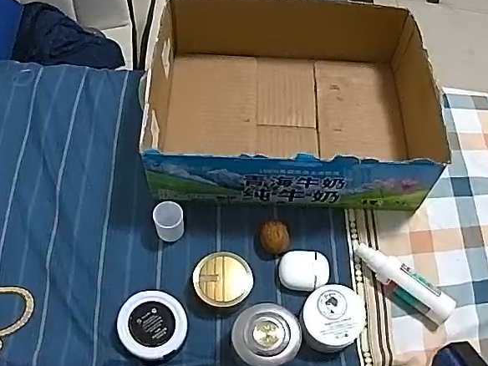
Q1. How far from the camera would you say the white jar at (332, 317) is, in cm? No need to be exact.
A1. 50 centimeters.

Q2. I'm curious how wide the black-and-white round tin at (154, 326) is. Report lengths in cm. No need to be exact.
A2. Approximately 7 centimeters.

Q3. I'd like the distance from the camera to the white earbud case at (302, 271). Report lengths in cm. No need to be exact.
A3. Its depth is about 53 centimeters.

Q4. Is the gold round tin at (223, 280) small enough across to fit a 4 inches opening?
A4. yes

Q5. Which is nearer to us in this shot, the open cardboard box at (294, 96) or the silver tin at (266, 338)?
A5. The silver tin is closest.

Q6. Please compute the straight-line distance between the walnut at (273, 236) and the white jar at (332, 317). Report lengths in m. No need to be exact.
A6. Straight line: 0.11 meters.

